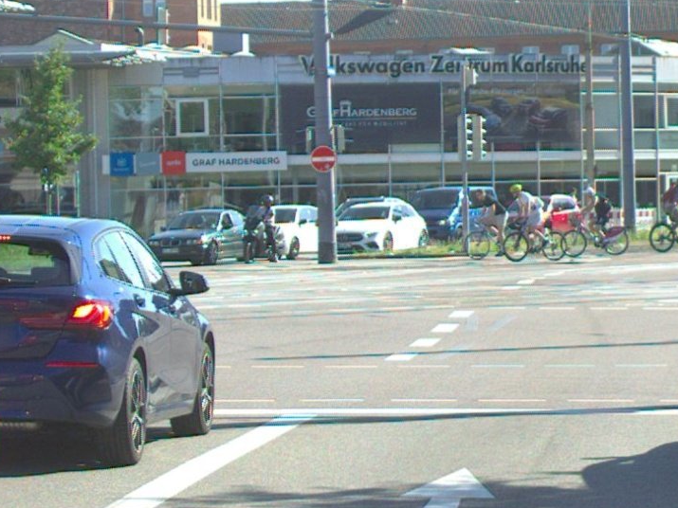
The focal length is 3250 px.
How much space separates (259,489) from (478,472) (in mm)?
1846

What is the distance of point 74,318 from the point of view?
719 inches

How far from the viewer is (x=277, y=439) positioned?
20.9m

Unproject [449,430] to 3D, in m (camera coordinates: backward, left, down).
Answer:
(-21.95, -0.75, 1.19)

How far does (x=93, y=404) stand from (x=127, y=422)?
10.6 inches

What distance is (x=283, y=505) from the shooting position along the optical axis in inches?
642

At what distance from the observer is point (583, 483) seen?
700 inches

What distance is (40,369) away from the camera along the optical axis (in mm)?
18222

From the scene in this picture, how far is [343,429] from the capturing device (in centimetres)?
2191

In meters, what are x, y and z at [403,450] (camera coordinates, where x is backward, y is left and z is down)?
(-20.15, -0.40, 1.21)

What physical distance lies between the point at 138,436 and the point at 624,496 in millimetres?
3143

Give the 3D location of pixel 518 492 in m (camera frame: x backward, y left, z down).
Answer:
(-17.16, -0.94, 1.25)

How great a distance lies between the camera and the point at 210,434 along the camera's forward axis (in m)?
21.3

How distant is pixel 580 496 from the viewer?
55.8ft

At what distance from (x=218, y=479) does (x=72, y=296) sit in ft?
4.53

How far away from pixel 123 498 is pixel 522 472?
2.80m

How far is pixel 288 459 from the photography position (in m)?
19.3
